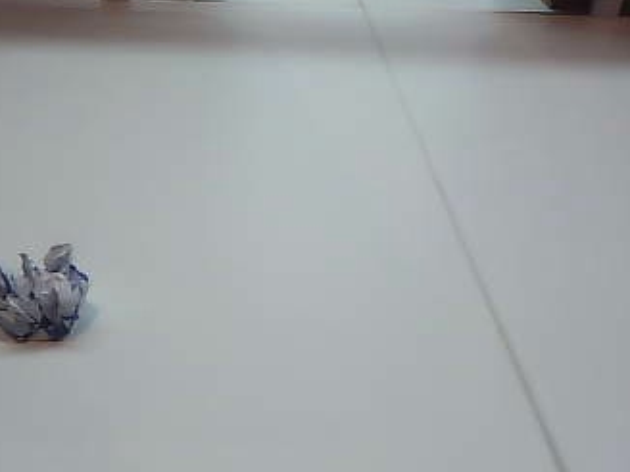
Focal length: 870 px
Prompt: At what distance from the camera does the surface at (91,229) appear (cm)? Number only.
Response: 40.7

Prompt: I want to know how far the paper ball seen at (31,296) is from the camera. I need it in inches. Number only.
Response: 13.1

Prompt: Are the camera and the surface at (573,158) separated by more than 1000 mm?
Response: No.

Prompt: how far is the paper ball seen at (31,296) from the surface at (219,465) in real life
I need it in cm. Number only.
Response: 10.2

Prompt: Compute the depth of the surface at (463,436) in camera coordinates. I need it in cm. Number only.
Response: 31.5

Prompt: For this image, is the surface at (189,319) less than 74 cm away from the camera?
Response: Yes.

